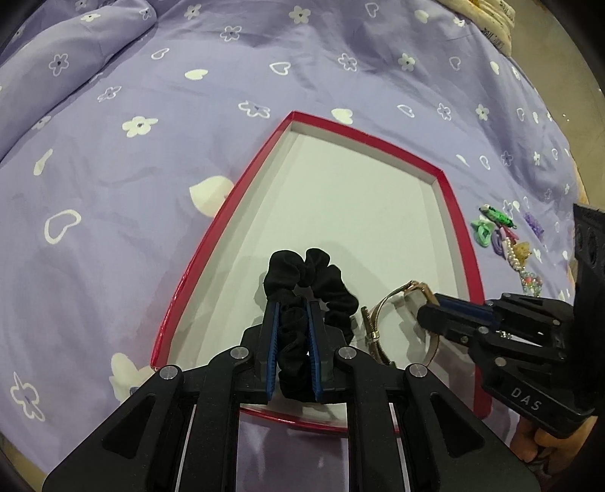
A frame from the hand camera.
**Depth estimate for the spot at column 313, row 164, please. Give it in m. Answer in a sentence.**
The spot at column 313, row 164 sits 0.230 m from the camera.

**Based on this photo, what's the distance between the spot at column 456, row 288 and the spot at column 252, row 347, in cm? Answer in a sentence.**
The straight-line distance between the spot at column 456, row 288 and the spot at column 252, row 347 is 19.6 cm.

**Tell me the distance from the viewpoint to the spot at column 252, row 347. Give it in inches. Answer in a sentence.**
From the lens, the spot at column 252, row 347 is about 3.3 in away.

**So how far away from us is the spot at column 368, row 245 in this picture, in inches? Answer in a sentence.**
The spot at column 368, row 245 appears at a camera distance of 7.3 in.

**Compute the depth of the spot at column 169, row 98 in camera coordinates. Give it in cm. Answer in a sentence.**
The distance between the lens and the spot at column 169, row 98 is 22.9 cm.

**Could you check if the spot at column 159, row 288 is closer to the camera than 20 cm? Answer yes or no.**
yes

